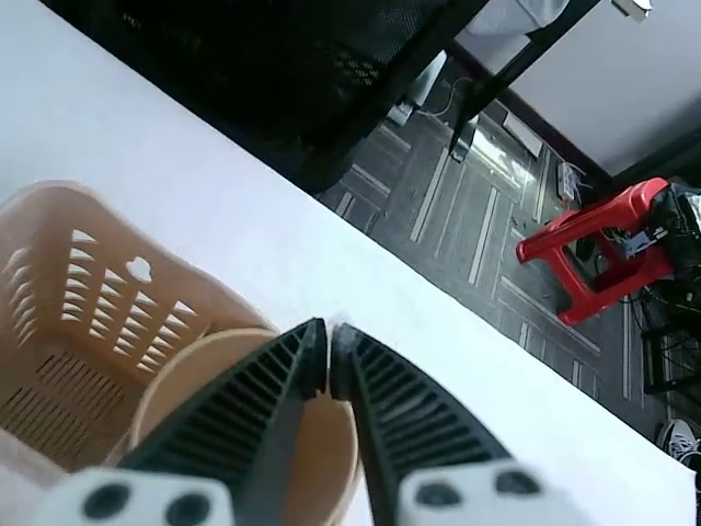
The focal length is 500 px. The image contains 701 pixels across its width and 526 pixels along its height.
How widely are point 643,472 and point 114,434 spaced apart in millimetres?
481

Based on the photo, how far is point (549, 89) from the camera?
2133 mm

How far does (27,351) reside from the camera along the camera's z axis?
0.952 feet

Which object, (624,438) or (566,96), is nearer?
(624,438)

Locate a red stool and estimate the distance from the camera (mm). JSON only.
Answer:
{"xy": [613, 252], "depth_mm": 1720}

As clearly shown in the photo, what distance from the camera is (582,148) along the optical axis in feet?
7.480

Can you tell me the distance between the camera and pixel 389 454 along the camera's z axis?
87 mm

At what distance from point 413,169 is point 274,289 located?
1.416m

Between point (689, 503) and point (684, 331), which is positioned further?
point (684, 331)

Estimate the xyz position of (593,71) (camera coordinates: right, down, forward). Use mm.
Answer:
(1004, -746, 2018)

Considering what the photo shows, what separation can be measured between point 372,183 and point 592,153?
1.272m

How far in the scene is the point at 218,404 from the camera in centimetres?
9.8

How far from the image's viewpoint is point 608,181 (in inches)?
91.59

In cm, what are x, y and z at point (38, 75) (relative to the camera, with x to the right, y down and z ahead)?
(-22.1, -13.1, 36.0)

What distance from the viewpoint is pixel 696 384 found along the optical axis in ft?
6.198

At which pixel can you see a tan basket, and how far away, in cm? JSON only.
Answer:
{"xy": [66, 308], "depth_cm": 28.4}

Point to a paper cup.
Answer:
[187, 374]

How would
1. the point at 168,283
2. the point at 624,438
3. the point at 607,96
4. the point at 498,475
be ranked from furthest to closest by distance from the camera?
1. the point at 607,96
2. the point at 624,438
3. the point at 168,283
4. the point at 498,475

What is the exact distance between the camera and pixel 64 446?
28.1cm

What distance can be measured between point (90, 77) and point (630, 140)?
2330 mm
